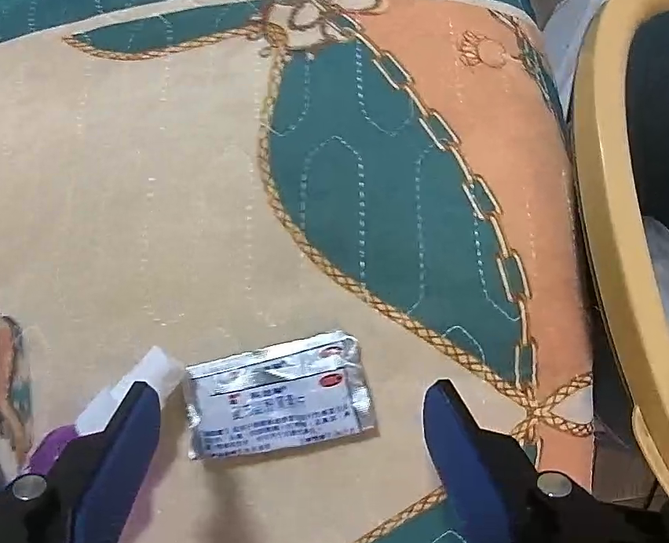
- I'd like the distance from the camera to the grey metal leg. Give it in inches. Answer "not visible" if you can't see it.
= not visible
- How far away from the viewer does the foil sachet sit? Give it in inches. Answer "not visible" if you can't see it.
= 5.4
